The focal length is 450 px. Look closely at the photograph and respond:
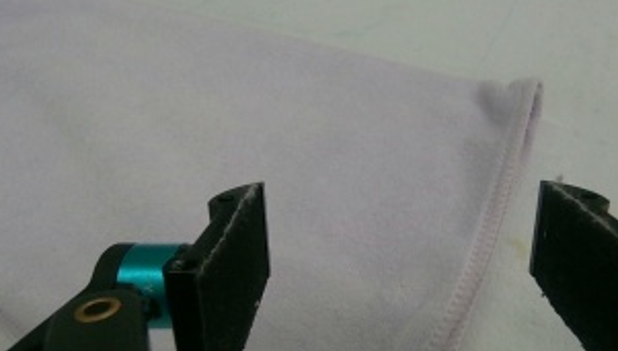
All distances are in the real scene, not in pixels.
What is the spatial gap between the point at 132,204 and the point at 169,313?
0.465 feet

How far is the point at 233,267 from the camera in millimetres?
83

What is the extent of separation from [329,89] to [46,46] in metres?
0.20

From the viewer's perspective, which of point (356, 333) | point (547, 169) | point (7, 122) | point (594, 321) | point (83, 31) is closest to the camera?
point (594, 321)

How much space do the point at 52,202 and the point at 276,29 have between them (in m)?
0.17

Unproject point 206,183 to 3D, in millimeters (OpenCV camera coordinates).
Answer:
(-45, 4, 205)

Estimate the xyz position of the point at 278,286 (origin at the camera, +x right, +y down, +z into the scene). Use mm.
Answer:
(-11, 40, 162)

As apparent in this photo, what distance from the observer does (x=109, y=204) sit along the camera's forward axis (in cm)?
20.5

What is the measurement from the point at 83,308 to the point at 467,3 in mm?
299

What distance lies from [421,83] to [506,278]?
12.3 centimetres

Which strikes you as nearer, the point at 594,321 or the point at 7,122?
the point at 594,321

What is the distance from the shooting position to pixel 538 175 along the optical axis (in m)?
0.18

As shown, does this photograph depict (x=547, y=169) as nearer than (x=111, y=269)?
No

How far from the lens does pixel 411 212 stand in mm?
177

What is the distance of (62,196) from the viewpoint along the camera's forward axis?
0.21 m

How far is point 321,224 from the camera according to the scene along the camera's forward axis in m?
0.18

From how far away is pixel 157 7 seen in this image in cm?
34.3

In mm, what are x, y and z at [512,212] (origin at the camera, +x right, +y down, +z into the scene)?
(81, 15, 170)

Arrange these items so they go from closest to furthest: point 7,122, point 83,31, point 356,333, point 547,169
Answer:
point 356,333 → point 547,169 → point 7,122 → point 83,31

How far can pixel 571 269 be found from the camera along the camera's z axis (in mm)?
79

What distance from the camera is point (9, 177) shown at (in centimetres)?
22.7

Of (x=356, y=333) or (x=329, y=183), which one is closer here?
(x=356, y=333)

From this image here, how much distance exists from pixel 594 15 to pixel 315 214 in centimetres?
22.6
